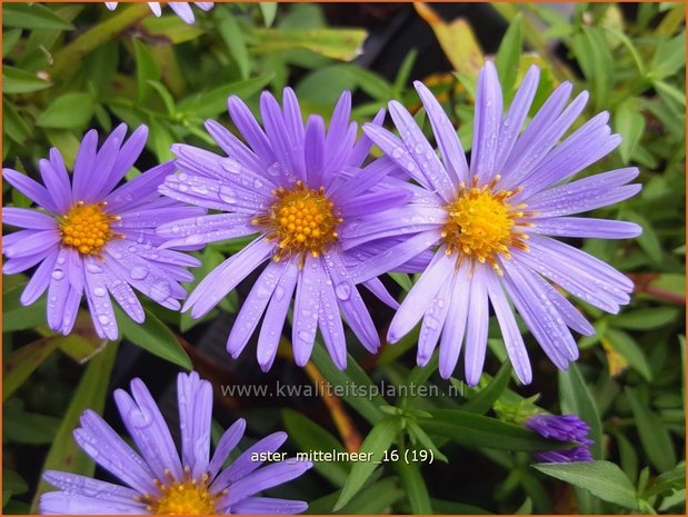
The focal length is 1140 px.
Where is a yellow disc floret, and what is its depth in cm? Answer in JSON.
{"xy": [484, 224], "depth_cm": 14.7}
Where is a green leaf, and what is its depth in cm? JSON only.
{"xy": [69, 423], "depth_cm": 17.3}
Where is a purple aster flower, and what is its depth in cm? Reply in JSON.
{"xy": [502, 225], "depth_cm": 15.0}
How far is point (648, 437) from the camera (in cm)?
18.3
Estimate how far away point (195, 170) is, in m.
0.136
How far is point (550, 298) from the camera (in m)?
0.146
